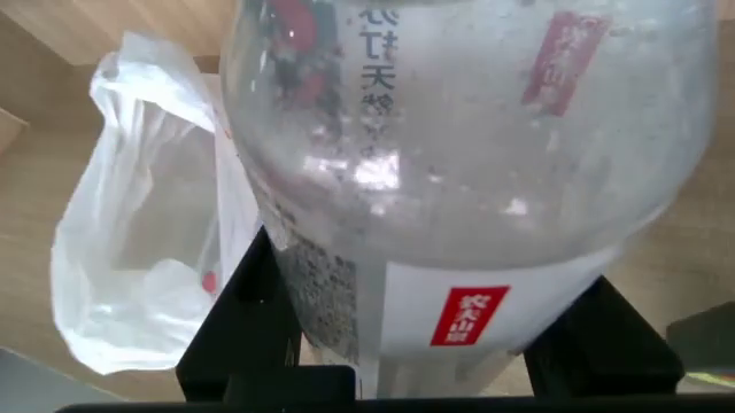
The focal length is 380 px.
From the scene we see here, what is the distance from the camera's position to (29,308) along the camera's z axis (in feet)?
1.456

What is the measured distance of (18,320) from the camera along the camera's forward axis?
17.26 inches

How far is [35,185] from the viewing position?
55.3cm

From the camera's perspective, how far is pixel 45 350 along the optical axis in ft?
1.340

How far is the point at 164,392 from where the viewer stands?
35.3 centimetres

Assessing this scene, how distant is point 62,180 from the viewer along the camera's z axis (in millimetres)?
538

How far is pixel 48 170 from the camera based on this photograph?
0.560 m

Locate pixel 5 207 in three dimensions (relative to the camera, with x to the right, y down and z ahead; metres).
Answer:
(-0.535, 0.003, 0.549)

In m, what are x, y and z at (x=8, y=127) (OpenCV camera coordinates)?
(-0.618, -0.134, 0.640)

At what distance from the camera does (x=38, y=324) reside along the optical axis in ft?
1.405

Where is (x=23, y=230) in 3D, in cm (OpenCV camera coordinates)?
(-47.4, 3.4, 51.2)

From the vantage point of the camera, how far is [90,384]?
0.374 metres
